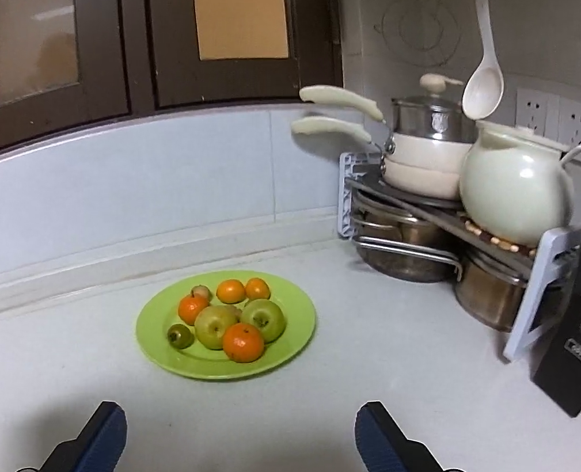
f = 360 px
The distance from the camera to the green plate at column 293, row 331 is 0.395 m.
The distance between the camera and the white teapot at column 515, row 190 comes out to 0.329 m.
The depth of pixel column 226, row 42 is 0.566 m.
Measured from the camera, pixel column 205, row 107 sits behind pixel column 60, row 341 by 0.192 m.
Of pixel column 503, row 407 and pixel column 353, row 153, the camera is closer to pixel column 503, row 407.
The camera is separated from pixel column 108, row 196 by 0.499 m.
Seen from the camera, pixel column 225, row 312 lies at a depth of 0.373 m.
